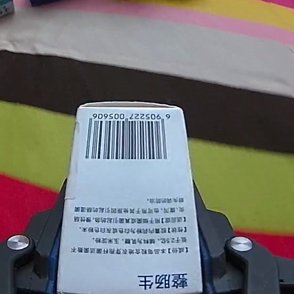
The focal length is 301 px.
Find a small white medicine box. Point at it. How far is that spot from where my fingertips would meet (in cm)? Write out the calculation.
Where the fingertips would meet: at (126, 183), depth ≈ 13.1 cm
Small white medicine box: at (129, 180), depth ≈ 9.5 cm
Ahead = object depth - fingertip depth = 9.5 - 13.1 = -3.6 cm
Right of the fingertips ≈ 0.1 cm
Down from the fingertips ≈ -1.0 cm
Distance = √(ahead² + right² + down²) = √((-3.6)² + 0.1² + (-1.0)²) = 3.7 cm
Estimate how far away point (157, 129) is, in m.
0.108
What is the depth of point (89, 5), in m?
0.250
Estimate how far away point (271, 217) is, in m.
0.133
